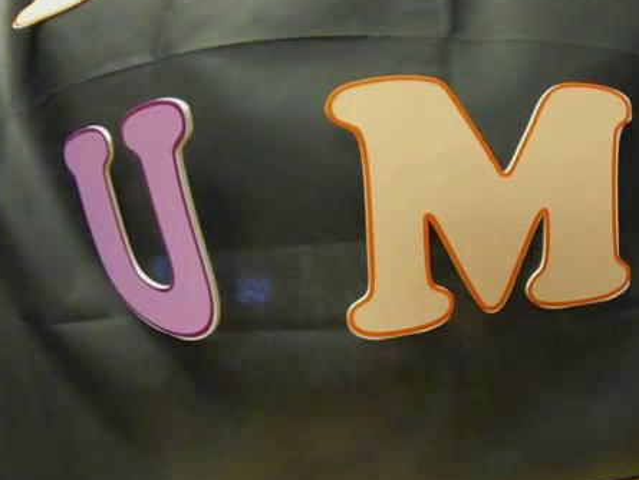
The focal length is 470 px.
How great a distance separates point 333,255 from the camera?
19.58 inches

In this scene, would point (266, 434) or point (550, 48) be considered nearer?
point (550, 48)

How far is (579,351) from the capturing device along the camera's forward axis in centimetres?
47.7

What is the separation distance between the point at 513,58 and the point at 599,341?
0.41m

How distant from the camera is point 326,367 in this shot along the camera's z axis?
52.6cm

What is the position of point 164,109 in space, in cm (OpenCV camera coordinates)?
(-14.0, -13.1, 37.5)

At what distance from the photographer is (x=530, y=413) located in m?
0.50

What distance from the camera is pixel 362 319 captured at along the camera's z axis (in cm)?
47.4

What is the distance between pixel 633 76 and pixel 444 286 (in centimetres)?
39.2

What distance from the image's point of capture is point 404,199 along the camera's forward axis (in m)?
0.45

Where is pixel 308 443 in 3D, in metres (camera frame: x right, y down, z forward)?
(-0.028, 0.304, 0.564)

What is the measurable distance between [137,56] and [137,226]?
25.2cm

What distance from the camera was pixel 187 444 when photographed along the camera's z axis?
1.992 ft

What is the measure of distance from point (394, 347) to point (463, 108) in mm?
312

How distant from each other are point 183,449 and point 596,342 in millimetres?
611

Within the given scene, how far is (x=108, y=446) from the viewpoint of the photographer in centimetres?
61.8

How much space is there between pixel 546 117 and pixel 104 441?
2.633 ft

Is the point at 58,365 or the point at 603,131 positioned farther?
the point at 58,365

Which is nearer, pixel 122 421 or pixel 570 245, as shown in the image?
pixel 570 245

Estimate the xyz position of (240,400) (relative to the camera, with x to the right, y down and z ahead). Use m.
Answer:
(-0.113, 0.230, 0.568)

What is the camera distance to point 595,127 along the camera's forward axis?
0.45 meters
